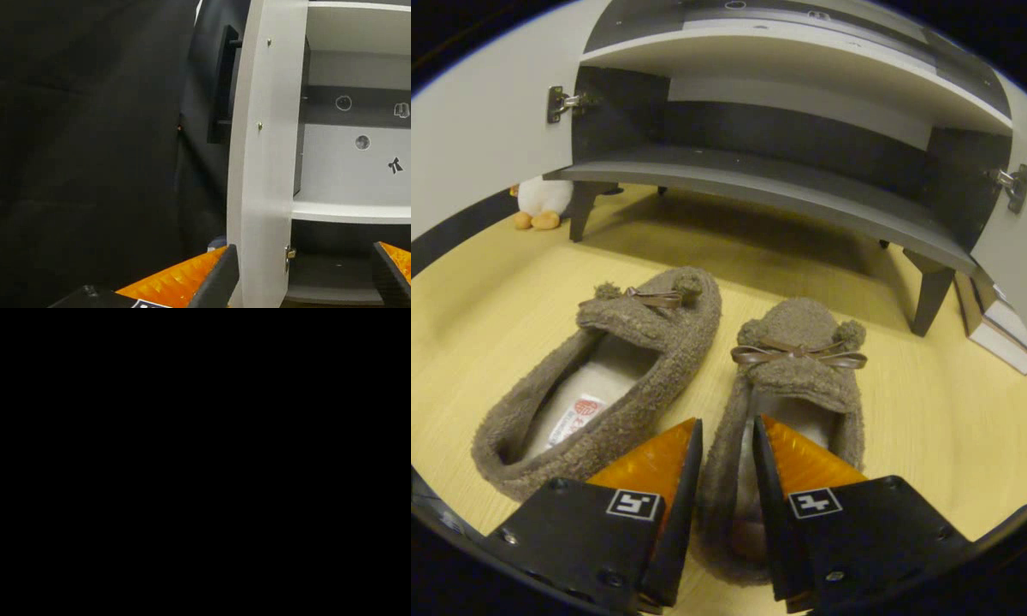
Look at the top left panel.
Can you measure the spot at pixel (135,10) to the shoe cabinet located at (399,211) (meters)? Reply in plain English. The 3D distance between the spot at pixel (135,10) and the shoe cabinet located at (399,211) comes to 1.007 m.
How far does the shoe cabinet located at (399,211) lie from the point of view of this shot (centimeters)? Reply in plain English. The shoe cabinet located at (399,211) is at a depth of 39.8 cm.
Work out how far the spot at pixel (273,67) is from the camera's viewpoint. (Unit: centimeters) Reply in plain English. Measured from the camera, the spot at pixel (273,67) is 27.7 cm away.
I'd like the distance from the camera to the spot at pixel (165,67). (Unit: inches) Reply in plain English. Seen from the camera, the spot at pixel (165,67) lies at a depth of 37.9 in.
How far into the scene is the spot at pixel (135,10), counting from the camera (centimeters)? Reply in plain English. Seen from the camera, the spot at pixel (135,10) lies at a depth of 82.3 cm.
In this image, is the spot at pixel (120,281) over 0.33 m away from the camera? yep
